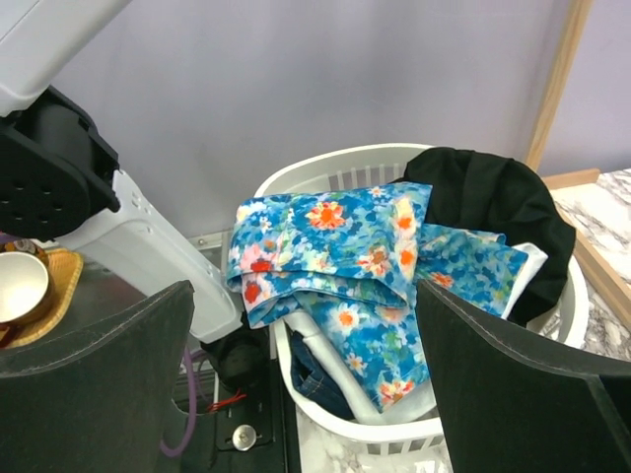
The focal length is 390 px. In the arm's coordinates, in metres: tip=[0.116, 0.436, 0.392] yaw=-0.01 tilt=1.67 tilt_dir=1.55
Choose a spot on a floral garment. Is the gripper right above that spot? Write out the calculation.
Floral garment: at (342, 256)
Spot straight below the gripper: (335, 435)
Error right in the picture ≈ 0.014 m
Error up in the picture ≈ 0.148 m
Picture right, in the arm's axes = (cos(yaw), sin(yaw)) = (cos(-0.01), sin(-0.01)) = (1.000, -0.010)
Picture up, in the arm's axes = (-sin(yaw), cos(yaw)) = (0.010, 1.000)
Move = error right × picture right + error up × picture up = 0.014 × (1.000, -0.010) + 0.148 × (0.010, 1.000) = (0.015, 0.148) m
Target = tip + move = (0.116, 0.436) + (0.015, 0.148) = (0.131, 0.584) m
Distance to move = √(0.015² + 0.148²) = 0.149 m
Lined up (within 0.02 m)? 0.149 ≥ 0.02, so no
